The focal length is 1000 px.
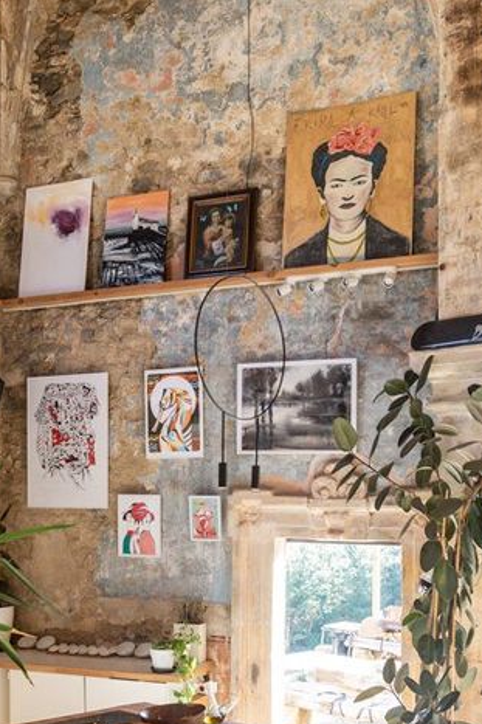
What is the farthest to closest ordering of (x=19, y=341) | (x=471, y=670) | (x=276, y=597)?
(x=19, y=341), (x=276, y=597), (x=471, y=670)

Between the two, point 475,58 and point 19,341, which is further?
point 19,341

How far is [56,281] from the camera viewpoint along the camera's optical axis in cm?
694

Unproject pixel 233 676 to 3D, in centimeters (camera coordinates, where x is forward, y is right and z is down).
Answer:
(607, -5, 193)

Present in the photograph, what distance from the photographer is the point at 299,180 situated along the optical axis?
6174 mm

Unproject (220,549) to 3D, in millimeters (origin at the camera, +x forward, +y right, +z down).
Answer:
(6233, -134, 1179)

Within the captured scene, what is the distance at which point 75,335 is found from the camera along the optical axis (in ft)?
22.7

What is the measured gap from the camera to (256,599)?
238 inches

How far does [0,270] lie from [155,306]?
52.8 inches

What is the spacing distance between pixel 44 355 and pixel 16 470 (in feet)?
2.82

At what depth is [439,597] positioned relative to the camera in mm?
4671

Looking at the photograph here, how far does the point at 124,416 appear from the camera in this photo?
667cm

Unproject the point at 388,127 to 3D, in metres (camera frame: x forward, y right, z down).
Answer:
(5.90, 0.82, -1.33)

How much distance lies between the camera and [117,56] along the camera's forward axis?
22.9 ft

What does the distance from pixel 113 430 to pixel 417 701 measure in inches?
110

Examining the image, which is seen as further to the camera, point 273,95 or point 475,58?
point 273,95

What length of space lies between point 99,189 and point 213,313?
1.31 m

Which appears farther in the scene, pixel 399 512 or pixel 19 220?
pixel 19 220

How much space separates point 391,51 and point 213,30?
4.19ft

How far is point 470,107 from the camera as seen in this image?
510cm

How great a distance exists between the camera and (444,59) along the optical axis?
17.1 ft

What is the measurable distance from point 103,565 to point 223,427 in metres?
1.30

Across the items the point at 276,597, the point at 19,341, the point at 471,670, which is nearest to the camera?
the point at 471,670
